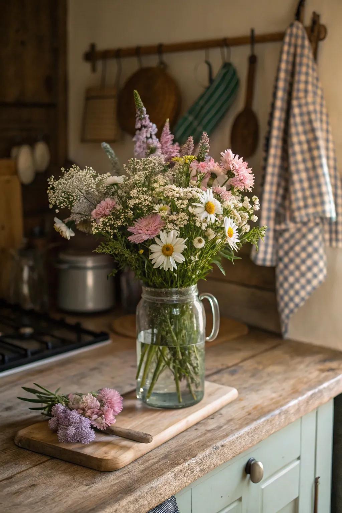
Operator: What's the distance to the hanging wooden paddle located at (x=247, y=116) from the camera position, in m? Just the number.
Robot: 1.984
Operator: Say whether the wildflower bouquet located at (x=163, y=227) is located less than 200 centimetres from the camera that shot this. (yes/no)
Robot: Yes.
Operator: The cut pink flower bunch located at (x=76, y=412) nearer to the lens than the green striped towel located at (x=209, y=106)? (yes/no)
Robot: Yes.
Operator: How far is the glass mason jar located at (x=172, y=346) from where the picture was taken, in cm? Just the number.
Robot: 154.1
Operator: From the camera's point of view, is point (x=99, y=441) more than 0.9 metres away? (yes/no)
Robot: Yes.
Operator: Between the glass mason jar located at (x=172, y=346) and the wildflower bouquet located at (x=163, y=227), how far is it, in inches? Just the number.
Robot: 8.2
